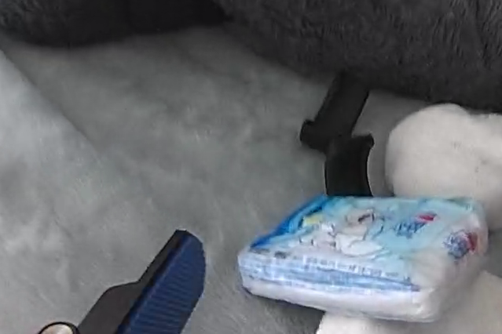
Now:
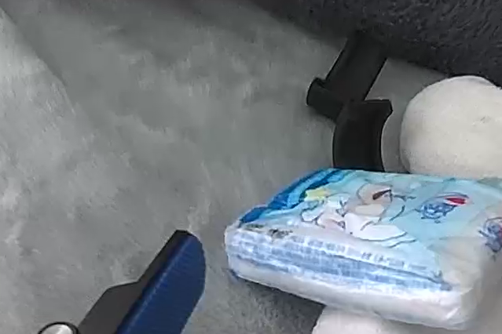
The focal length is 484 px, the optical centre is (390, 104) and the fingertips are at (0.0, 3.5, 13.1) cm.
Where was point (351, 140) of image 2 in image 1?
[341, 170]
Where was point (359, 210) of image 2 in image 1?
[347, 231]
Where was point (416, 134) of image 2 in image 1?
[397, 161]
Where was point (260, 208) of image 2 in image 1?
[266, 234]
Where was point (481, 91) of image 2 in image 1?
[452, 119]
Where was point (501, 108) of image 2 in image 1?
[470, 133]
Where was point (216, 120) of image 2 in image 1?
[222, 161]
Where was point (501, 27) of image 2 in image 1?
[473, 55]
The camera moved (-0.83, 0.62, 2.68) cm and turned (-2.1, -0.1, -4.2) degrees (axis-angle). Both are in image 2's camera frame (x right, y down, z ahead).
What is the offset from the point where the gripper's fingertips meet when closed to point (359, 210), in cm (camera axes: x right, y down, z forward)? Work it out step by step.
Match in image 1: (347, 231)
Lens distortion: too large to triangulate
Depth by eye ≈ 12.5 cm
Right of the camera = (x − centre x) × depth / focal length = (359 − 390) × 12.5 / 484 = -0.8 cm
Down from the camera = (y − centre y) × depth / focal length = (210 − 104) × 12.5 / 484 = 2.7 cm
From the fingertips = (right, down, depth) − fingertips = (-0.8, 2.7, 12.5) − (0.0, 3.5, 13.1) = (-0.8, -0.8, -0.6) cm
Between the fingers? yes
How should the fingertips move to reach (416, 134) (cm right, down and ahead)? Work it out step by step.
Match in image 1: (397, 161)
Lens distortion: small
Without the rotation = (397, 161) rotated by (2.1, 0.1, 4.2) degrees = (394, 143)
Shift in x = 394 − 416 = -22 px
Pixels from centre = 394 − 390 = 4 px
Depth = (focal length × move right − pixels from centre × move ahead) / shift = (484 × (-0.83) − 4 × 2.68) / (-22) = (-401.72 − 10.72) / (-22) = -412.44 / (-22) = 18.7 cm
Right of the camera = (x − centre x) × depth / focal length = (416 − 390) × 18.7 / 484 = 1.0 cm
Down from the camera = (y − centre y) × depth / focal length = (134 − 104) × 18.7 / 484 = 1.2 cm
From the fingertips = (right, down, depth) − fingertips = (1.0, 1.2, 18.7) − (0.0, 3.5, 13.1) = (1.0, -2.3, 5.6) cm
Between the fingers? no
